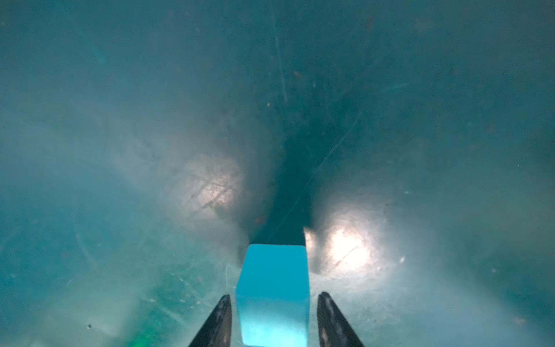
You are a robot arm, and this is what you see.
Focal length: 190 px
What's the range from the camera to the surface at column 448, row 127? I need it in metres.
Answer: Approximately 0.070 m.
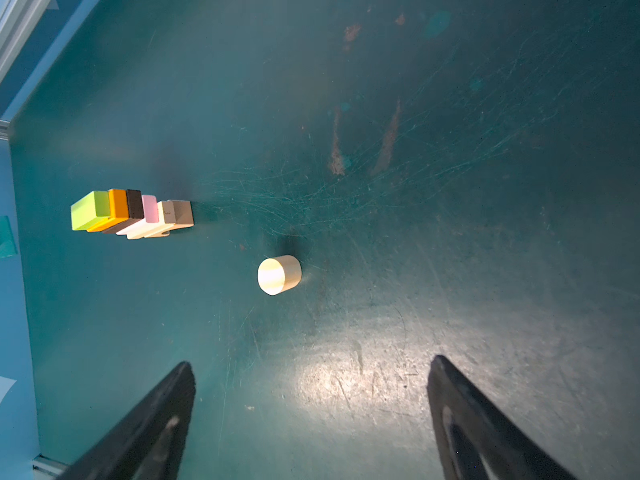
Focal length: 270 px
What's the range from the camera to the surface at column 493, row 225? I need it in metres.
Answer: Approximately 0.194 m.
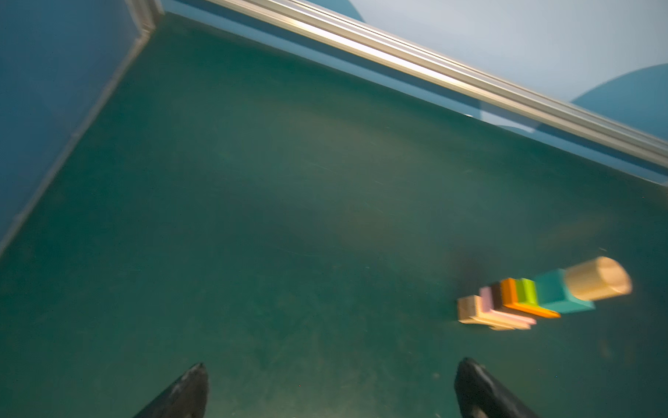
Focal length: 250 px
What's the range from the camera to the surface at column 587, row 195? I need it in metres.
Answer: Approximately 0.519 m.
